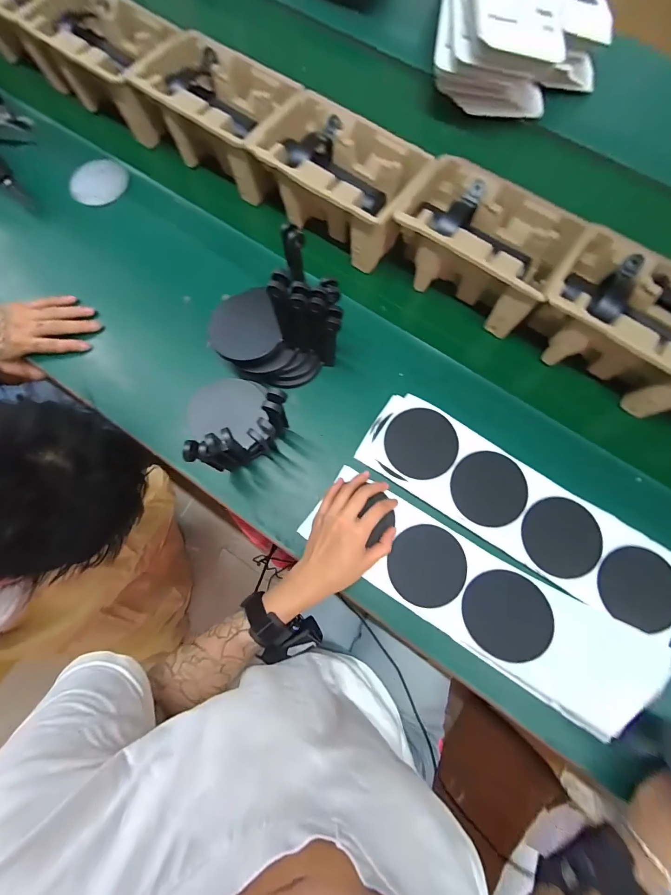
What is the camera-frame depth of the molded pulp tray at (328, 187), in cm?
54.1
